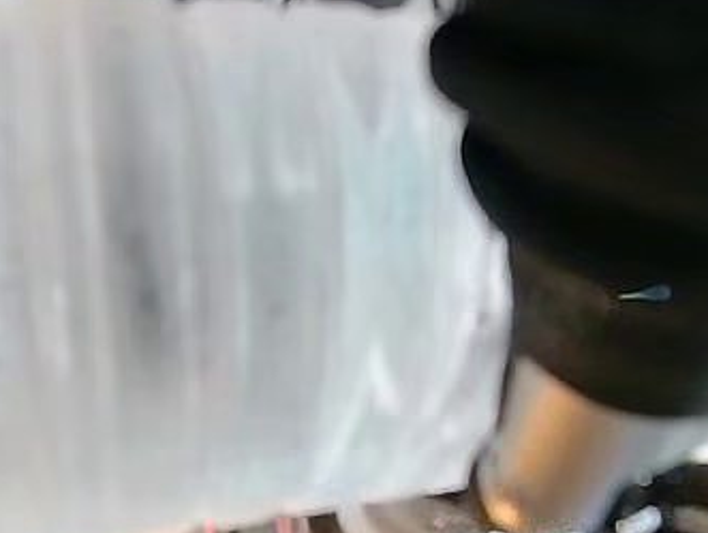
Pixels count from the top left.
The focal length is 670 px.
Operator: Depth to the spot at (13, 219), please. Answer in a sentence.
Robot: The spot at (13, 219) sits about 0.078 m away.
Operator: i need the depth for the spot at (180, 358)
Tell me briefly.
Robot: Depth: 0.084 m.
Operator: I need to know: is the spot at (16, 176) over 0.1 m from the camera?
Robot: Nope.
